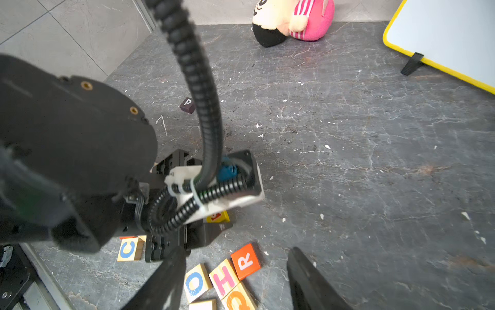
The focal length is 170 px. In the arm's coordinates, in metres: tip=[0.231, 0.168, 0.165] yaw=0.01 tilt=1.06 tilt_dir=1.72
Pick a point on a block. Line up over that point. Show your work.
Block: at (245, 258)
Spot straight below the gripper: (267, 266)
Gap right in the image ≈ -0.026 m
Gap up in the image ≈ 0.007 m
Image right, in the arm's axes = (cos(yaw), sin(yaw)) = (cos(0.01), sin(0.01)) = (1.000, 0.010)
Image up, in the arm's axes = (-sin(yaw), cos(yaw)) = (-0.010, 1.000)
Move = gap right · image right + gap up · image up = -0.026 · (1.000, 0.010) + 0.007 · (-0.010, 1.000) = (-0.026, 0.007) m
Goal = tip + move = (0.231, 0.168) + (-0.026, 0.007) = (0.205, 0.175) m
Distance to move = √((-0.026)² + 0.007²) = 0.027 m
Lined up to begin with (within 0.02 m)? 0.027 ≥ 0.02, so no
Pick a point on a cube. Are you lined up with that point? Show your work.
Cube: at (196, 281)
Spot straight below the gripper: (267, 266)
Gap right in the image ≈ -0.090 m
Gap up in the image ≈ -0.015 m
Image right, in the arm's axes = (cos(yaw), sin(yaw)) = (cos(0.01), sin(0.01)) = (1.000, 0.010)
Image up, in the arm's axes = (-sin(yaw), cos(yaw)) = (-0.010, 1.000)
Move = gap right · image right + gap up · image up = -0.090 · (1.000, 0.010) + (-0.015) · (-0.010, 1.000) = (-0.090, -0.016) m
Goal = tip + move = (0.231, 0.168) + (-0.090, -0.016) = (0.141, 0.152) m
Distance to move = √((-0.090)² + (-0.016)²) = 0.091 m
Lined up (within 0.02 m)? 0.091 ≥ 0.02, so no
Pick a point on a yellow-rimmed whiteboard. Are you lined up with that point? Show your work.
Yellow-rimmed whiteboard: at (442, 29)
Spot straight below the gripper: (267, 266)
Gap right in the image ≈ 0.292 m
Gap up in the image ≈ 0.285 m
Image right, in the arm's axes = (cos(yaw), sin(yaw)) = (cos(0.01), sin(0.01)) = (1.000, 0.010)
Image up, in the arm's axes = (-sin(yaw), cos(yaw)) = (-0.010, 1.000)
Move = gap right · image right + gap up · image up = 0.292 · (1.000, 0.010) + 0.285 · (-0.010, 1.000) = (0.289, 0.288) m
Goal = tip + move = (0.231, 0.168) + (0.289, 0.288) = (0.520, 0.456) m
Distance to move = √(0.289² + 0.288²) = 0.408 m
Lined up (within 0.02 m)? 0.408 ≥ 0.02, so no
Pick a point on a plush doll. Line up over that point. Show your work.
Plush doll: at (298, 18)
Spot straight below the gripper: (267, 266)
Gap right in the image ≈ 0.105 m
Gap up in the image ≈ 0.422 m
Image right, in the arm's axes = (cos(yaw), sin(yaw)) = (cos(0.01), sin(0.01)) = (1.000, 0.010)
Image up, in the arm's axes = (-sin(yaw), cos(yaw)) = (-0.010, 1.000)
Move = gap right · image right + gap up · image up = 0.105 · (1.000, 0.010) + 0.422 · (-0.010, 1.000) = (0.101, 0.423) m
Goal = tip + move = (0.231, 0.168) + (0.101, 0.423) = (0.332, 0.591) m
Distance to move = √(0.101² + 0.423²) = 0.435 m
Lined up to begin with (within 0.02 m)? 0.435 ≥ 0.02, so no
